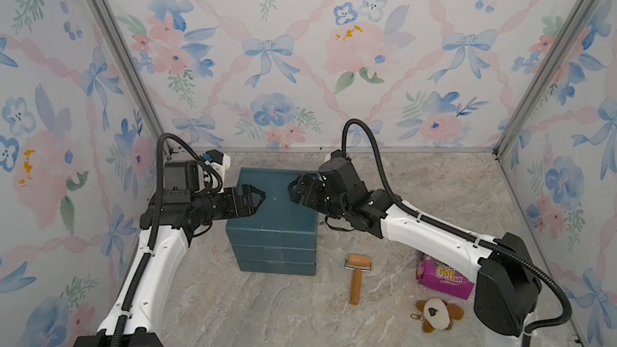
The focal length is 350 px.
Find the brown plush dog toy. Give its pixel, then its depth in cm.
(437, 315), 84.2 cm
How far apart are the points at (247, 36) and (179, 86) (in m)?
0.282
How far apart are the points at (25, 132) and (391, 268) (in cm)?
87.3
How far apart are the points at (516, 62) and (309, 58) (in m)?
0.603
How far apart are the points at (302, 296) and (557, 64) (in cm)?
95.3
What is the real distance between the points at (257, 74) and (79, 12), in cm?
44.9
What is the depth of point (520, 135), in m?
1.174
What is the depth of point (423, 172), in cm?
118.0
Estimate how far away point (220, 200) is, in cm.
71.5
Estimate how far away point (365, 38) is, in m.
0.966
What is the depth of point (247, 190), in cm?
72.2
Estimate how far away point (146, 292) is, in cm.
46.1
